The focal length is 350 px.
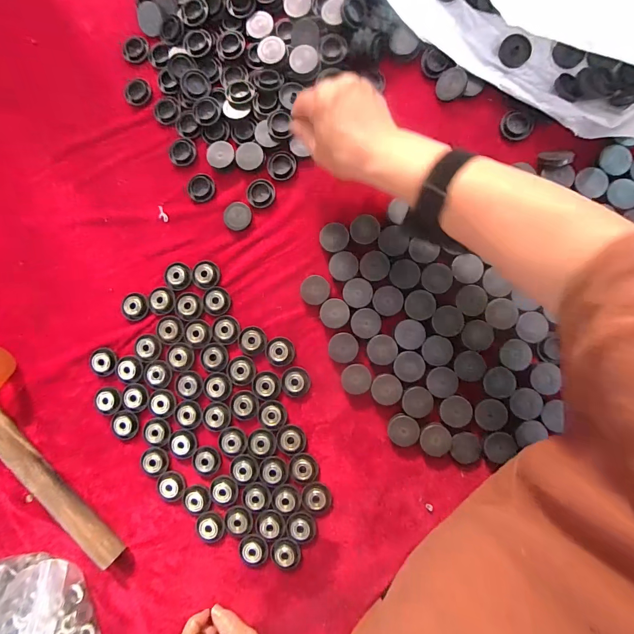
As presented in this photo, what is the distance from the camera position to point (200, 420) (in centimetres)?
39.9

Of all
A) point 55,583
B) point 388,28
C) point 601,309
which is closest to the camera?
point 601,309

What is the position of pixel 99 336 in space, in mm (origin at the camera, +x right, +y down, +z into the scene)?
(-261, 23, 417)

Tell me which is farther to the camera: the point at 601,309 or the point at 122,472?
the point at 122,472

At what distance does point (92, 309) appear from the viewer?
0.42 metres

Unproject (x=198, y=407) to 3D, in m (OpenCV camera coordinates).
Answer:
(-0.137, 0.104, 0.399)

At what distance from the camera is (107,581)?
0.41m

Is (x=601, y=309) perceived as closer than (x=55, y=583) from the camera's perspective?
Yes

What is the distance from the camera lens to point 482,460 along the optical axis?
379 millimetres

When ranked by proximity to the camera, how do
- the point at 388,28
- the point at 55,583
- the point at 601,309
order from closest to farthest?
the point at 601,309 < the point at 55,583 < the point at 388,28

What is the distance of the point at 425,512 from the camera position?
15.08 inches

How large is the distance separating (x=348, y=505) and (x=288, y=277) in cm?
26.6

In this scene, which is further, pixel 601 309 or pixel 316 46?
pixel 316 46

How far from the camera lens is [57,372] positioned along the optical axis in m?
0.42

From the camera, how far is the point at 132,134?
0.42 metres

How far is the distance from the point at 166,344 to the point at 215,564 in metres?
0.26

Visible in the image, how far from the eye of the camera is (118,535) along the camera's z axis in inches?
15.94

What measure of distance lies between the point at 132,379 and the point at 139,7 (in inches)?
17.71

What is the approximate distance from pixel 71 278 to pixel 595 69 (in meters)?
0.64

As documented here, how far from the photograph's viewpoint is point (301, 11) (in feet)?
1.35

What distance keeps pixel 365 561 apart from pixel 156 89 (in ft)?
1.99

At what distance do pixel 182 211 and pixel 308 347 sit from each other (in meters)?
0.22

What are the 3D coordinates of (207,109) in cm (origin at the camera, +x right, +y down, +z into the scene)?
(-12.9, -24.5, 40.9)
